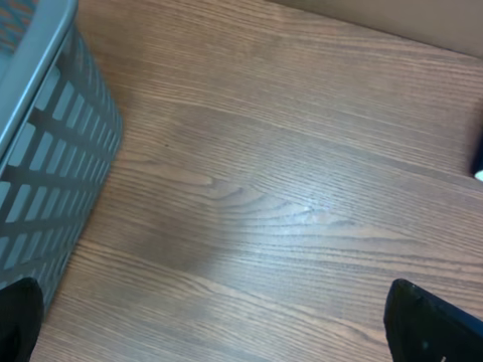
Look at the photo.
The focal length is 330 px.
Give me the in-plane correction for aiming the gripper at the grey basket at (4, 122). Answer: left: 9.5 centimetres; up: 3.1 centimetres
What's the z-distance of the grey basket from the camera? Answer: 15.1 centimetres
